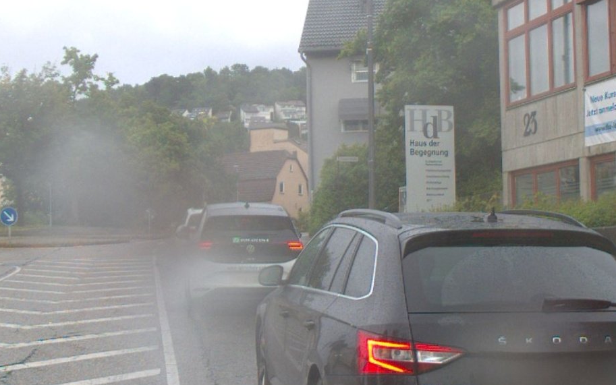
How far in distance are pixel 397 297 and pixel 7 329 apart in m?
9.89

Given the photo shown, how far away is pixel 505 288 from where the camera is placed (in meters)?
4.56

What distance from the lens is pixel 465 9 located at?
29.0m

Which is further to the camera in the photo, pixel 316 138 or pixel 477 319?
pixel 316 138

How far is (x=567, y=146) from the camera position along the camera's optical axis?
78.6ft

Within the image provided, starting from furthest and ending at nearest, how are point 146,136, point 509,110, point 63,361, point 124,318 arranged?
point 146,136 > point 509,110 > point 124,318 > point 63,361

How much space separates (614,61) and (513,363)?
18706 millimetres

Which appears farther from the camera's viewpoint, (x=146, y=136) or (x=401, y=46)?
(x=146, y=136)

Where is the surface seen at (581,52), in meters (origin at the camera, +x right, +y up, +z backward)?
(5.88, 2.87, -23.37)

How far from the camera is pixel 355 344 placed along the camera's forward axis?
4.56m

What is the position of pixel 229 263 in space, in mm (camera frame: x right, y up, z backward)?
(-1081, -927, -14885)

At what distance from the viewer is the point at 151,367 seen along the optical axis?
1041 centimetres

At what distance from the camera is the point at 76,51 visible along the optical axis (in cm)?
6705

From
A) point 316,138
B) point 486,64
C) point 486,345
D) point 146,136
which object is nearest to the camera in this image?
point 486,345

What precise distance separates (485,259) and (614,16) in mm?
18792

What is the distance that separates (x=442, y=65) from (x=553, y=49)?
17.6ft

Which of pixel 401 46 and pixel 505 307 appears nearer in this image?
pixel 505 307

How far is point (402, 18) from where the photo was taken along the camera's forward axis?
3111 cm

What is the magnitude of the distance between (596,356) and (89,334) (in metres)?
9.51

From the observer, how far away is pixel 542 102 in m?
25.1

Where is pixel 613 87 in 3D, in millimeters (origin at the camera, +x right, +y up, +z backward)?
(6212, 2024, -22147)

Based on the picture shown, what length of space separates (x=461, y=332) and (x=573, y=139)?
20.0 meters

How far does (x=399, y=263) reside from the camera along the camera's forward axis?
463 cm
